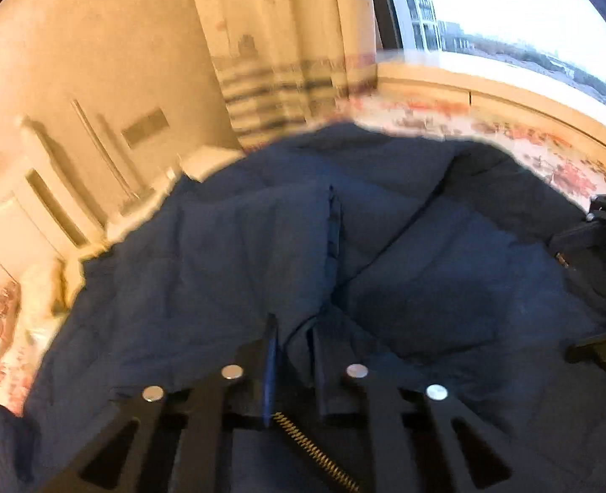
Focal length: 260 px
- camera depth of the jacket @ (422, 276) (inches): 5
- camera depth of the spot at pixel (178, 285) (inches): 6
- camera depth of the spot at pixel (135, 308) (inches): 6
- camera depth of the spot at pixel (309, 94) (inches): 25
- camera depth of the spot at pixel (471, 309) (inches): 4
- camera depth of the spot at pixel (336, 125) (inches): 9
